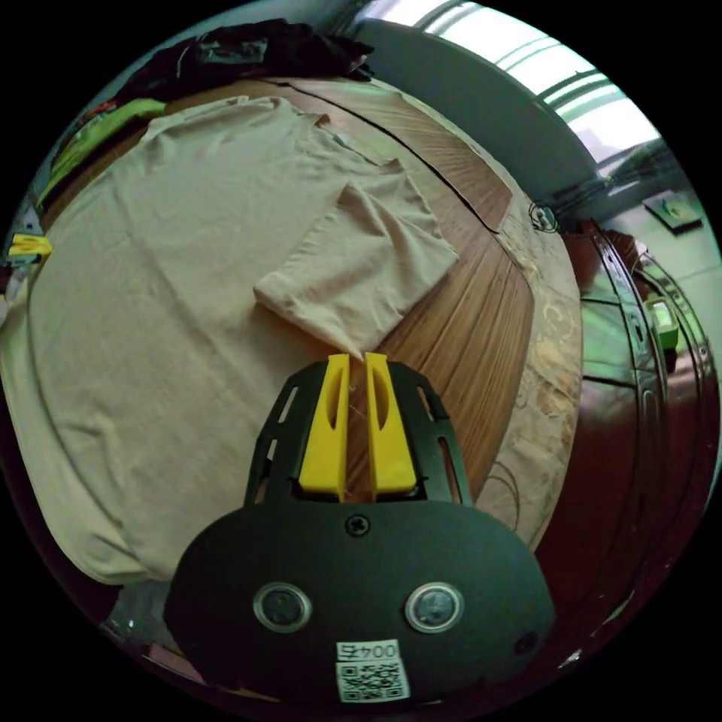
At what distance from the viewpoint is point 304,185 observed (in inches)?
7.08

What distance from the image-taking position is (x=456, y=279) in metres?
0.257

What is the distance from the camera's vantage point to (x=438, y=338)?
224 millimetres

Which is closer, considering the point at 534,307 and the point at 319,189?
the point at 319,189

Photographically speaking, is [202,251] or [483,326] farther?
[483,326]

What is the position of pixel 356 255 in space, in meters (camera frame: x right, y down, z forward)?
(-0.006, -0.109, 0.190)

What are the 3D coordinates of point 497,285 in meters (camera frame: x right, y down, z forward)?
(0.233, -0.139, 0.303)

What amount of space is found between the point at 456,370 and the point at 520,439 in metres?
0.166

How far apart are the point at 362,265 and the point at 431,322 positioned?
0.097m

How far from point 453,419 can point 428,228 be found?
0.248 m

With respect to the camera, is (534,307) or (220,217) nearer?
(220,217)

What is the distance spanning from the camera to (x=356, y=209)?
0.645 feet

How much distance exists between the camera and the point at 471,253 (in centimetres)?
28.7

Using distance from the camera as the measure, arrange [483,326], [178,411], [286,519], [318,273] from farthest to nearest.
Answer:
[483,326] > [318,273] > [178,411] > [286,519]

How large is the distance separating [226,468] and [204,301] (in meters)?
0.125

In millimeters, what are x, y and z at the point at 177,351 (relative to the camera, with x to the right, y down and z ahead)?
(-137, -10, 117)

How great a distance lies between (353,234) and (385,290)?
0.072 metres

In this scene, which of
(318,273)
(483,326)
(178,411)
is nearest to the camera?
(178,411)

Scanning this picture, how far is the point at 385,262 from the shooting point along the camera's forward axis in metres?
0.202

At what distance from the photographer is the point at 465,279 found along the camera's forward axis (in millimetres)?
266

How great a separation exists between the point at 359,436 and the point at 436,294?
18.4 cm

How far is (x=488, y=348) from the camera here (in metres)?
0.261

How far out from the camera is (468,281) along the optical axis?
0.268m
